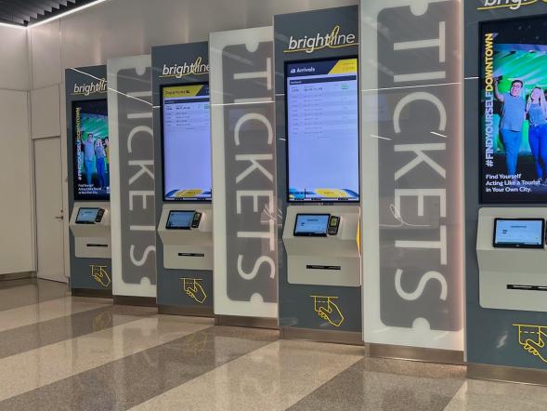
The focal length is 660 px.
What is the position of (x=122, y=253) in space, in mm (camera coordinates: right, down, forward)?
(-1725, 548, 7779)

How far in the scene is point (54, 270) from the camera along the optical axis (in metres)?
10.4

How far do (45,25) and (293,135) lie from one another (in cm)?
601

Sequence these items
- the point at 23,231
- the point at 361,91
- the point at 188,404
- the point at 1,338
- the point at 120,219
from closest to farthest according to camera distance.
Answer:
the point at 188,404 < the point at 361,91 < the point at 1,338 < the point at 120,219 < the point at 23,231

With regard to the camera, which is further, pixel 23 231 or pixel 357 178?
pixel 23 231

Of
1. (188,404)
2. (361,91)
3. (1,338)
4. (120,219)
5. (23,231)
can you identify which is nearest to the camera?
(188,404)

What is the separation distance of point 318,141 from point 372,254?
1.13m

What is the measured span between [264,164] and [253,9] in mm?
1831

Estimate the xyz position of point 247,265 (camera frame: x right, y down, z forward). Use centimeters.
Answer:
(-24, 57, 641)

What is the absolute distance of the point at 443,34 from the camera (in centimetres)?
488

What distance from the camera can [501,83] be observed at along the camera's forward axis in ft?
14.7

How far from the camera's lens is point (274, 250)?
20.5ft

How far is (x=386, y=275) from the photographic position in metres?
5.23

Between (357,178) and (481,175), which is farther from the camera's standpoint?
(357,178)

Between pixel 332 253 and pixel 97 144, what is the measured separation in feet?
12.9

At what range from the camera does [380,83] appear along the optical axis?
5140 millimetres

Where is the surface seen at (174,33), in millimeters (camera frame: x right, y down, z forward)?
(-1151, -2012, 7848)

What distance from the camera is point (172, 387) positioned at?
15.6ft

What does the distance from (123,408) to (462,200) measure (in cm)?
277

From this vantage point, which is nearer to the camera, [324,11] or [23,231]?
[324,11]

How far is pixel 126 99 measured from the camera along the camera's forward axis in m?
7.59

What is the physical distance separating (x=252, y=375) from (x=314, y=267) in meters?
1.22

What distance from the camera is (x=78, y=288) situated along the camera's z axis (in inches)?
342
